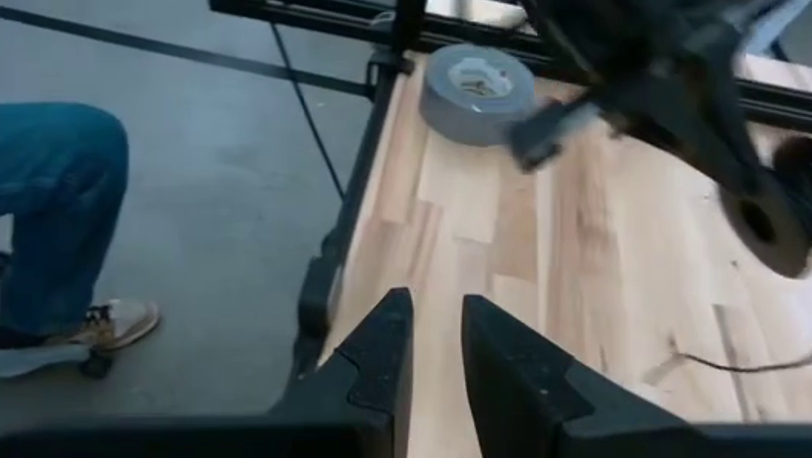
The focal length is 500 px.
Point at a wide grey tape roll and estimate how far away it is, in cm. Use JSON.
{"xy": [476, 94], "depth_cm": 58.7}
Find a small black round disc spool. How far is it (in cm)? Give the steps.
Pixel: (760, 214)
Edges: (750, 195), (798, 275)
Span in pixels = sqrt((798 - 750)^2 + (275 - 195)^2) = 93 px
Real span: about 5.0 cm
Depth = focal length * real span / span in pixels = 500 * 5.0 / 93 = 26.9 cm
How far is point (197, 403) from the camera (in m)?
1.108
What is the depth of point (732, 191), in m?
0.264
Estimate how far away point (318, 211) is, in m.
1.481
